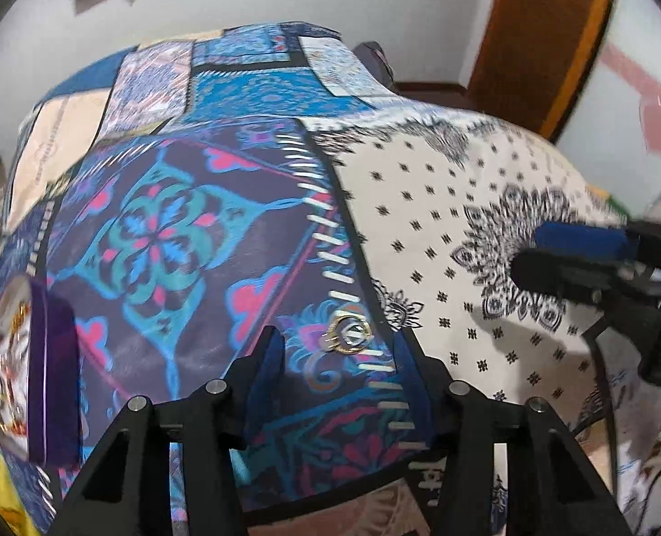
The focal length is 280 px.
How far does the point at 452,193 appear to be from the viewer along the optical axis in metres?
0.18

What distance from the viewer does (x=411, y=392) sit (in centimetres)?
9.1

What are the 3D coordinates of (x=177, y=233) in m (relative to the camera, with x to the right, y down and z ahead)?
(-0.078, -0.018, 0.127)

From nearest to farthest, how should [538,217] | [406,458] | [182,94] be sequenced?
[406,458]
[538,217]
[182,94]

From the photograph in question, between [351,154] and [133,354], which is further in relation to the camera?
[351,154]

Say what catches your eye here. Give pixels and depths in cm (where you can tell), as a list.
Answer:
- patchwork bedspread [429, 190]: 17.1 cm
- wooden door [543, 40]
- open purple jewelry box [52, 371]

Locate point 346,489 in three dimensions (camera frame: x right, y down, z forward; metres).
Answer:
(0.005, 0.088, 0.085)

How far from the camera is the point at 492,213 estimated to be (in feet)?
0.55

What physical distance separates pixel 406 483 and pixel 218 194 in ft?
0.54

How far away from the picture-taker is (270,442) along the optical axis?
97mm

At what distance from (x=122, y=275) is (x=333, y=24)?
1514mm

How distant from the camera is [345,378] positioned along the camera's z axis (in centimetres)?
11.5

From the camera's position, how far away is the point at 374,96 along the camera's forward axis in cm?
38.5

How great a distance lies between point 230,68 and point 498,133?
457 millimetres

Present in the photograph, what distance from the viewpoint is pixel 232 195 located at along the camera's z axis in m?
0.14

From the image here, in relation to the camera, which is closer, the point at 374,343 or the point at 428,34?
the point at 374,343

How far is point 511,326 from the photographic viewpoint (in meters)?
0.13

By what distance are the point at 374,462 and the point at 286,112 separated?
0.34 meters
